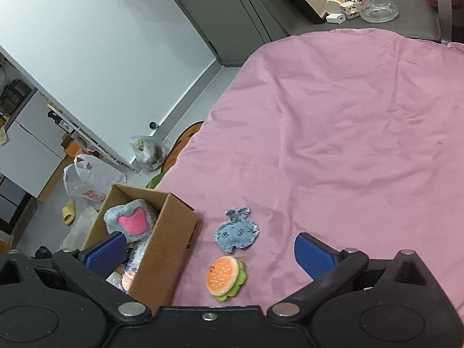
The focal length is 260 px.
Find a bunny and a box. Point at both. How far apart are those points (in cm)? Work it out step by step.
Bunny: at (236, 230), depth ≈ 36.2 cm
Box: at (164, 248), depth ≈ 35.4 cm
Difference across the image ≈ 10.5 cm
Depth difference = 36.2 - 35.4 = 0.8 cm
Straight-line distance = √(difference across the image² + depth difference²) = √(10.5² + 0.8²) = 10.5 cm
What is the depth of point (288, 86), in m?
0.475
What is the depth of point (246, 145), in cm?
46.6
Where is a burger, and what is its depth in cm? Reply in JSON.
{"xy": [225, 277], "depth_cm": 31.8}
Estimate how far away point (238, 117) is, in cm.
51.8
